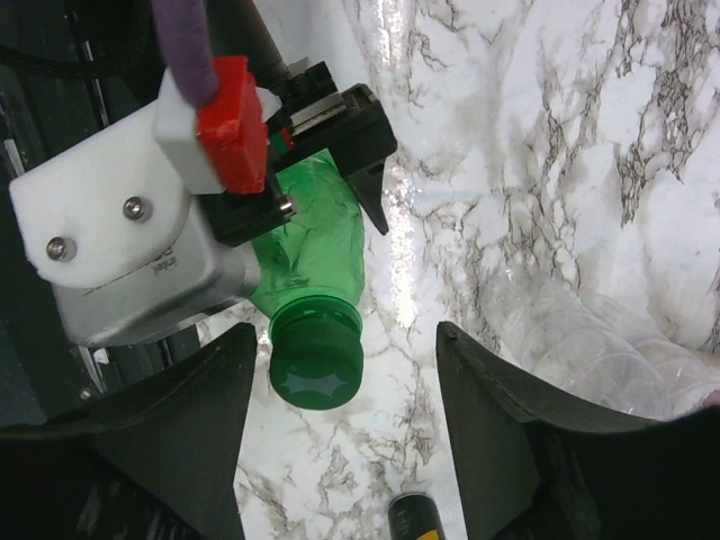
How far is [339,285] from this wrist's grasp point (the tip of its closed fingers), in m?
0.016

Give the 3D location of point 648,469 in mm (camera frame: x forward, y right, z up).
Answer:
(43, 28, -19)

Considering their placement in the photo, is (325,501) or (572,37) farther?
(325,501)

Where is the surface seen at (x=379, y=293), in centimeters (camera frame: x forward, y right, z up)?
(38.8, 1.5, -1.8)

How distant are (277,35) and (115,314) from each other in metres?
0.271

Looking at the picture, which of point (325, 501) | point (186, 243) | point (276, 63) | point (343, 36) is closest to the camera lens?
point (186, 243)

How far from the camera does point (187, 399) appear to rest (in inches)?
3.56

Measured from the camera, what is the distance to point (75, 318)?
0.097 meters

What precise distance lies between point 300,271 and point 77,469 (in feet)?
0.337

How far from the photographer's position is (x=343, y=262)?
0.162m

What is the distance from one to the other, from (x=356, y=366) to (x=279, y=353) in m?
0.024

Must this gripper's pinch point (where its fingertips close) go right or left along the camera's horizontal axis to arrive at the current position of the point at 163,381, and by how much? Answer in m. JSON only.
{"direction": "left", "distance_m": 0.036}

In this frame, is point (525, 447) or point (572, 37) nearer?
point (525, 447)

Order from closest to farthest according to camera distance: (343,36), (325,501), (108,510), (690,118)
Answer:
(108,510)
(343,36)
(690,118)
(325,501)

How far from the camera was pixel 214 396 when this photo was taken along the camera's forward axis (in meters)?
0.106

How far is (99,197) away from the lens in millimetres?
94

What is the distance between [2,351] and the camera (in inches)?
15.12

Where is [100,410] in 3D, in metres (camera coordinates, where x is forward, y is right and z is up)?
(0.078, -0.047, -0.025)

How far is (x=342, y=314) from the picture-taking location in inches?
5.68

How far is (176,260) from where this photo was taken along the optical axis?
9.4cm

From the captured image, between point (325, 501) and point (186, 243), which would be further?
point (325, 501)

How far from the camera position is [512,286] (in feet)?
1.293

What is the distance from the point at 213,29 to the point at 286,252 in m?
0.077

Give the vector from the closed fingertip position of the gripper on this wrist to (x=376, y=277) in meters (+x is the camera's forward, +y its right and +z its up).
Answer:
(0.233, 0.018, 0.015)

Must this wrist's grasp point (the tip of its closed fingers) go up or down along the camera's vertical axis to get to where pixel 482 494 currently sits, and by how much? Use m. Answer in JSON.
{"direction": "down", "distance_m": 0.027}

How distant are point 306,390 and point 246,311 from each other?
26.5cm
